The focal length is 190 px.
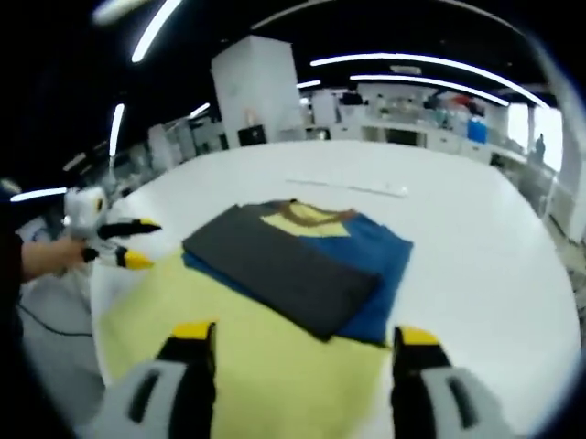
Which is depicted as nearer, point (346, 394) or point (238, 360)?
point (346, 394)

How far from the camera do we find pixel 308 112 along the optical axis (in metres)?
2.224

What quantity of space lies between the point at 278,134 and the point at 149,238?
2.659 m

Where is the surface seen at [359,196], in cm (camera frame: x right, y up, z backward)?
(11.8, 8.0, -36.5)

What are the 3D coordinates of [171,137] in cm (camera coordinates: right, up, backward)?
(-345.6, 266.4, -382.9)

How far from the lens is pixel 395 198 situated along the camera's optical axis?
0.340m

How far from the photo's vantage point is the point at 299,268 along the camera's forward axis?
0.734ft

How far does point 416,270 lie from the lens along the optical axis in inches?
7.65

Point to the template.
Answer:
(229, 348)

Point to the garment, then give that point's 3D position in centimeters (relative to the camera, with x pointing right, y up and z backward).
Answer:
[293, 261], at (-0.8, -3.1, -23.5)

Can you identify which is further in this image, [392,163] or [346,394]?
[392,163]

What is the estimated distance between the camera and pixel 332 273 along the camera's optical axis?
21.0cm

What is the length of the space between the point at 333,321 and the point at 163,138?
572.4 cm

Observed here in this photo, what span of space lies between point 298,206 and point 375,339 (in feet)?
0.867

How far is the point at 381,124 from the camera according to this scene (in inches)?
74.91

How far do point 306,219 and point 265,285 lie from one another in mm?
140

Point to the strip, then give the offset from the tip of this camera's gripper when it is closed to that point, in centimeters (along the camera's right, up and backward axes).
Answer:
(348,187), offset (9.5, 16.1, -27.6)

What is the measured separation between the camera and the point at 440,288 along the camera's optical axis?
16.5 centimetres

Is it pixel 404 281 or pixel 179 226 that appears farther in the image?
pixel 179 226

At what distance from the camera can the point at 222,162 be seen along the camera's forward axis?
3.140 ft
